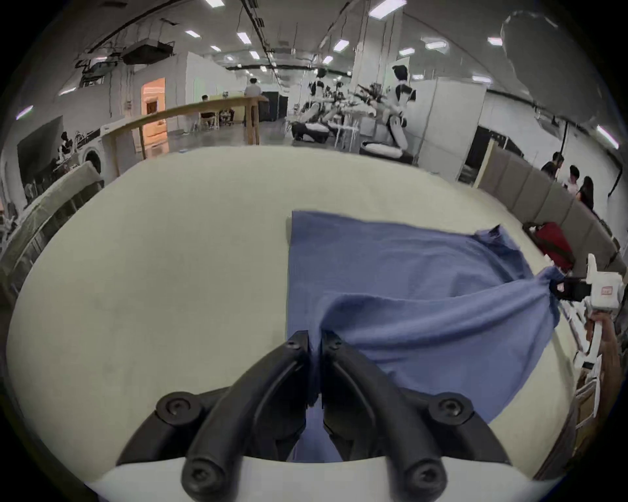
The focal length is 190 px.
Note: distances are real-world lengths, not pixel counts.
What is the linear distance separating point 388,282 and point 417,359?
3.41 inches

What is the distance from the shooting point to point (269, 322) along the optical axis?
0.517ft

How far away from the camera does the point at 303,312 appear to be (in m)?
0.167

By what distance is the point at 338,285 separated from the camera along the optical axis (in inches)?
7.43

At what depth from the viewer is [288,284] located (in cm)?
19.3

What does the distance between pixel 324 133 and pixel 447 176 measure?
2.249m

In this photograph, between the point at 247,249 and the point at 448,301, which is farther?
the point at 247,249

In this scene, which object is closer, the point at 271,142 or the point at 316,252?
the point at 316,252

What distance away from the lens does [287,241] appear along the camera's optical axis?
0.809ft

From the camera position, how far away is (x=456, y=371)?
0.394 ft

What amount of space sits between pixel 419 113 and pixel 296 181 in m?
3.603

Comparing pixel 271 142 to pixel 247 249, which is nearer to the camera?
pixel 247 249

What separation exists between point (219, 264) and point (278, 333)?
0.365ft

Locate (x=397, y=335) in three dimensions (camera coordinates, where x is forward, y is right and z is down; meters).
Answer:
(0.141, 0.073, 0.074)

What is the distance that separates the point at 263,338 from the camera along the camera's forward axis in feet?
0.476

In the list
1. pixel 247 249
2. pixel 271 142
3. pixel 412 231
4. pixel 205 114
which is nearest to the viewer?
pixel 247 249

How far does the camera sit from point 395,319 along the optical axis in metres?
0.151

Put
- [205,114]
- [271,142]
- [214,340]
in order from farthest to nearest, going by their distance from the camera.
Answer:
[205,114]
[271,142]
[214,340]

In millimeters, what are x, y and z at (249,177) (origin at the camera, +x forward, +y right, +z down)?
(412, -158, -180)

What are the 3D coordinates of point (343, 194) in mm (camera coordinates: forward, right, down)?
(383, 62, -121)

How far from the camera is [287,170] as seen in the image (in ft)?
1.554

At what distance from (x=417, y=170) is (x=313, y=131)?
9.279 ft

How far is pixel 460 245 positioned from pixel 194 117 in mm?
7029
